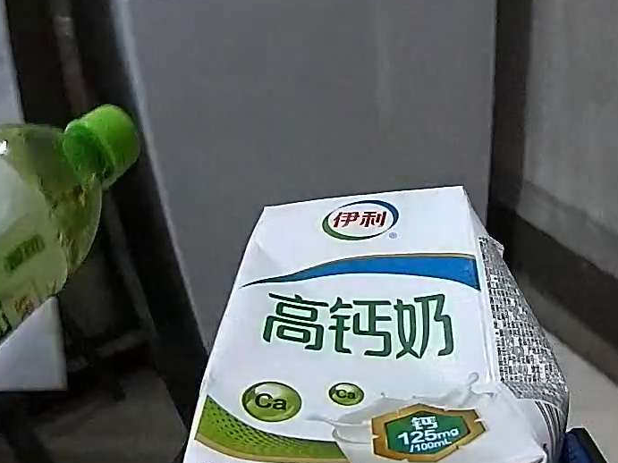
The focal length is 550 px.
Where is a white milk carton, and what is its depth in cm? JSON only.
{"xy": [378, 425], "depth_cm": 10.0}
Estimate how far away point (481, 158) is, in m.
0.836
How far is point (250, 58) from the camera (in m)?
0.544
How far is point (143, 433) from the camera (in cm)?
78.4
